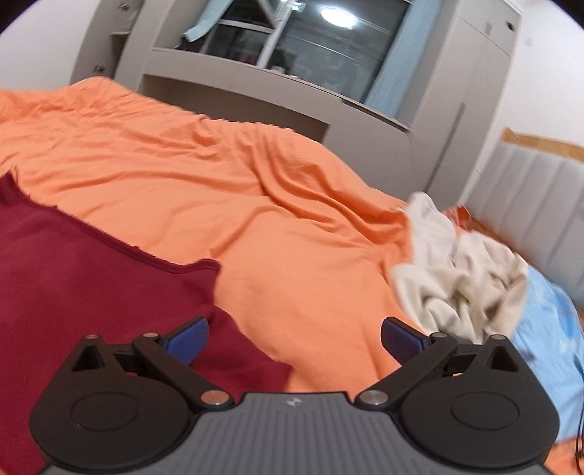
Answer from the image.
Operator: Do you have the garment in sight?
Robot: Yes
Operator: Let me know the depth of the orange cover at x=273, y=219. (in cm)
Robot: 48.6 cm
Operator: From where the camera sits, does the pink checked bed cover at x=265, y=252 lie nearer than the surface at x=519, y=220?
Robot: The camera can't see the pink checked bed cover from here.
